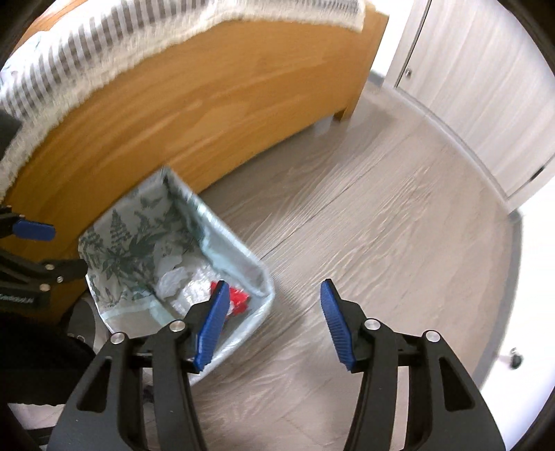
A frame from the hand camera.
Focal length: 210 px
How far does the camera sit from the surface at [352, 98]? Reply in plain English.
Maybe 58.6 centimeters.
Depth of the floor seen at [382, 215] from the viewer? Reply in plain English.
The depth is 52.5 centimeters.
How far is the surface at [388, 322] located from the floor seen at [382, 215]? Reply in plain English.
Roughly 27.8 centimeters in a straight line.
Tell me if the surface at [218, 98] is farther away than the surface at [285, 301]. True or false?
false
